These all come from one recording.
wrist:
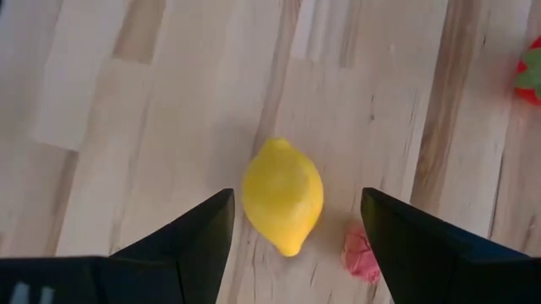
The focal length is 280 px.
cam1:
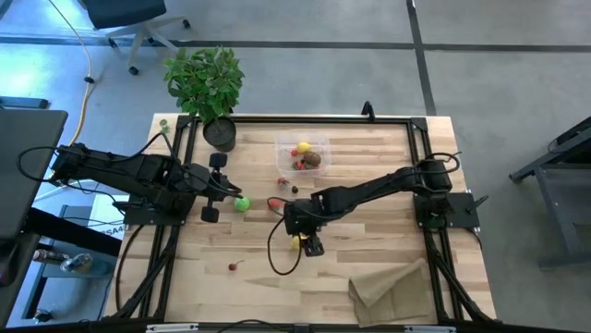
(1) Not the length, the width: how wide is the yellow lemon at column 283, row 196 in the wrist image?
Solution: I'd say 43 millimetres.
